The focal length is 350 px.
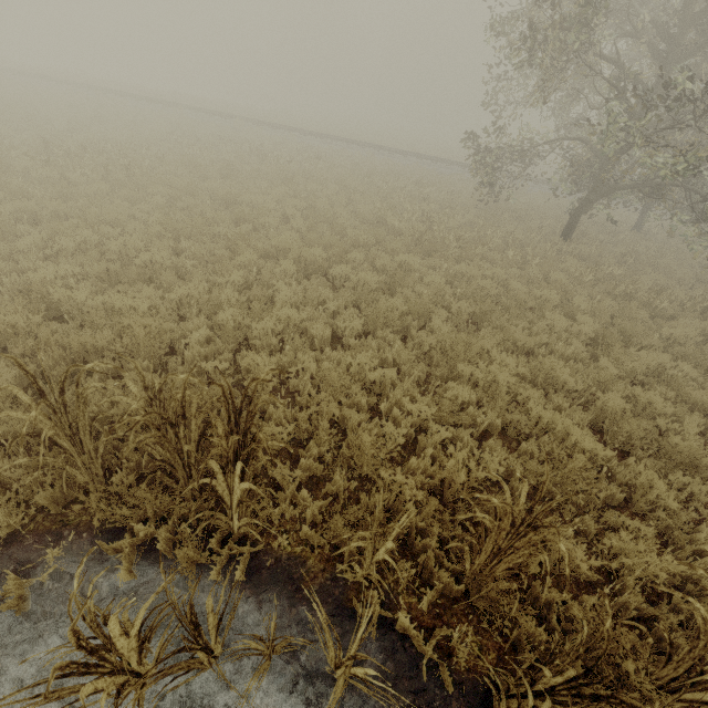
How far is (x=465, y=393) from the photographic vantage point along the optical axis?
18.6 ft

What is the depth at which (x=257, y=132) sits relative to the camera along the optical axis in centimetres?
2527

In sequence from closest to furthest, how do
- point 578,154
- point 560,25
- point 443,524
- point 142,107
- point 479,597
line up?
point 479,597, point 443,524, point 560,25, point 578,154, point 142,107

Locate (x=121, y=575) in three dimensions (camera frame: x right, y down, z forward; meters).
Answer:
(-2.08, 1.98, 3.17)

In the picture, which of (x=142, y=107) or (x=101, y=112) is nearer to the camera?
(x=101, y=112)

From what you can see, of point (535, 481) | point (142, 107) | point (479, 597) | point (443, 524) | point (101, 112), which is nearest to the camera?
point (479, 597)

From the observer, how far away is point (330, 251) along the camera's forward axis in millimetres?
9445

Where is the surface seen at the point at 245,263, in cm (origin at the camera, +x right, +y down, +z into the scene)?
(-250, -207, 811)

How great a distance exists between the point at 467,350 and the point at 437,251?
546 cm

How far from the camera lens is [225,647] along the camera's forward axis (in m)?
3.10

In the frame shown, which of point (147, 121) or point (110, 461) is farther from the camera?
point (147, 121)

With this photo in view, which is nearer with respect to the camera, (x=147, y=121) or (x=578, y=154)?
(x=578, y=154)

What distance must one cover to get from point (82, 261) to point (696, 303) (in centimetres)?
1560

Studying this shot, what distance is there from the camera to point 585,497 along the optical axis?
14.7 feet

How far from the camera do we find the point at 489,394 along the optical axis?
18.9ft

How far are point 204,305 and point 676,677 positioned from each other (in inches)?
294

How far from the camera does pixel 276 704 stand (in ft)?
9.52

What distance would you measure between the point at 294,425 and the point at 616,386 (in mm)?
5939

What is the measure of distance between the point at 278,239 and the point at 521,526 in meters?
8.10

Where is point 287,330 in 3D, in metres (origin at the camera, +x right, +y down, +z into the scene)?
(-1.25, -0.44, 6.61)
